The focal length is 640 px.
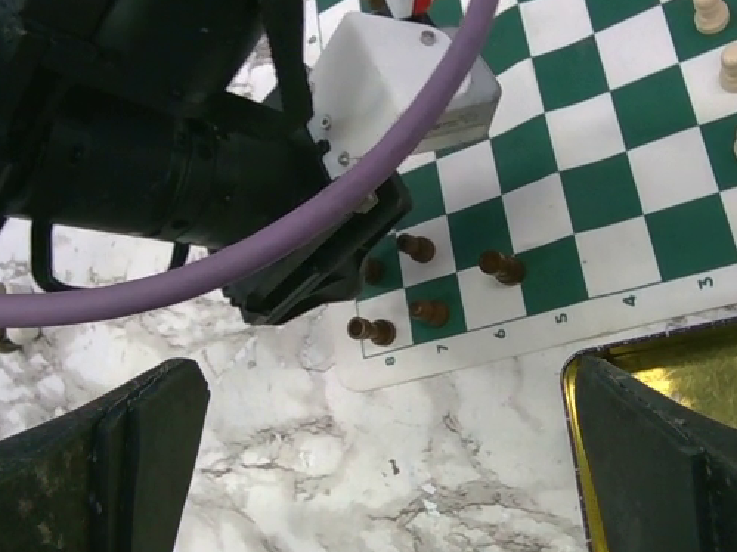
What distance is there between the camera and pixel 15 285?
0.664 meters

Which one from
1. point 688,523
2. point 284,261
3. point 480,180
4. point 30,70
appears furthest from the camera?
point 480,180

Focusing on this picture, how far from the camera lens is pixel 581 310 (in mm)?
334

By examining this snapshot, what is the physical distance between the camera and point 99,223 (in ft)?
0.744

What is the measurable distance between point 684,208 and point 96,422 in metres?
0.297

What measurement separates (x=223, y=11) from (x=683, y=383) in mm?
256

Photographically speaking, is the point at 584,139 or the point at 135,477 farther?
the point at 584,139

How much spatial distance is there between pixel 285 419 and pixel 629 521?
0.351 metres

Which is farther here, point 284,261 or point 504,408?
point 504,408

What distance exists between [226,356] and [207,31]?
326 millimetres

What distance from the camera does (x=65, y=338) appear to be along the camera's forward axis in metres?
0.603

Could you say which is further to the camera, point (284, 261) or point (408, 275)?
point (408, 275)

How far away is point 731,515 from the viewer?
0.241 feet

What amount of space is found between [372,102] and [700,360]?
196mm

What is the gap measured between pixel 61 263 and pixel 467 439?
0.450 metres

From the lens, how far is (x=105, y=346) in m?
0.567

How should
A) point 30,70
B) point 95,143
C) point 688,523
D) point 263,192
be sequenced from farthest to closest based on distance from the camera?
1. point 263,192
2. point 95,143
3. point 30,70
4. point 688,523

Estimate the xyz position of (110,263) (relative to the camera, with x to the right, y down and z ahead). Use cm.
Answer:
(-22.8, -1.1, 58.2)

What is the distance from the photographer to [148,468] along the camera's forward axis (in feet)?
0.390

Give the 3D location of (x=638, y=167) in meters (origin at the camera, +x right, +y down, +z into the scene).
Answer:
(0.143, -0.057, 0.330)

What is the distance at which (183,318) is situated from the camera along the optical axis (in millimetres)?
515

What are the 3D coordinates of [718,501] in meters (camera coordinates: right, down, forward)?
(0.044, 0.028, 0.077)

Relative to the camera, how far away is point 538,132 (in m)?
0.366
